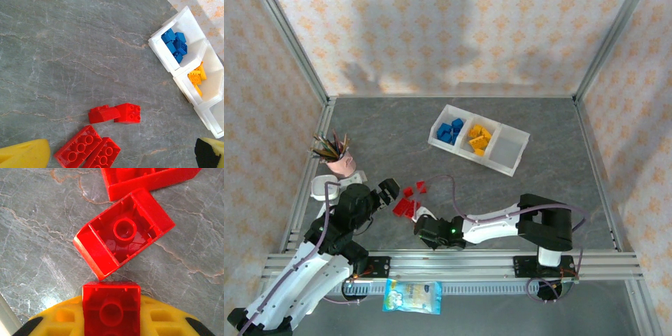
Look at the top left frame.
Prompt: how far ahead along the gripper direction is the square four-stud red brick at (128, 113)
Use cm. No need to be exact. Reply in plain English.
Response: Along the tool axis, the square four-stud red brick at (128, 113) sits beyond the tool tip by 15 cm.

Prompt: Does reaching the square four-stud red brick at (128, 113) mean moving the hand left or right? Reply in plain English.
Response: Aligning the TCP with the square four-stud red brick at (128, 113) requires a shift to the right.

